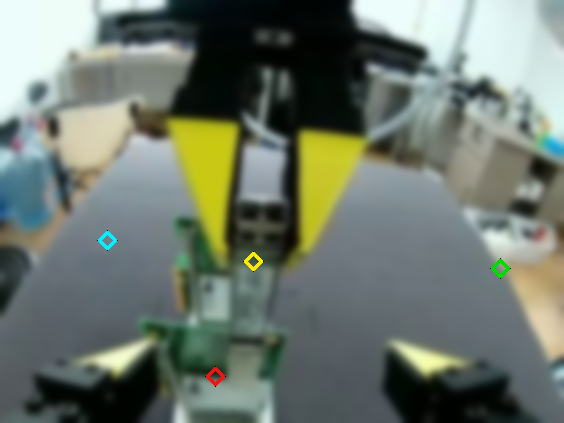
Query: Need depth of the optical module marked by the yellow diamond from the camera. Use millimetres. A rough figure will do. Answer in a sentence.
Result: It's roughly 111 mm from the lens.
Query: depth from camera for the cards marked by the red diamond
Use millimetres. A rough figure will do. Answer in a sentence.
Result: The cards marked by the red diamond sits about 146 mm away.
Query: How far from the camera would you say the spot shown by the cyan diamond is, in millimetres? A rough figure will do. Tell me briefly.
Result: 360 mm.
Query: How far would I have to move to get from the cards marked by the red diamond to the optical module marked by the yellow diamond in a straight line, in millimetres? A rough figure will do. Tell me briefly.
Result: About 81 mm apart.
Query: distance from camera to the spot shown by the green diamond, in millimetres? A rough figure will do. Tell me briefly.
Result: About 427 mm from the camera.
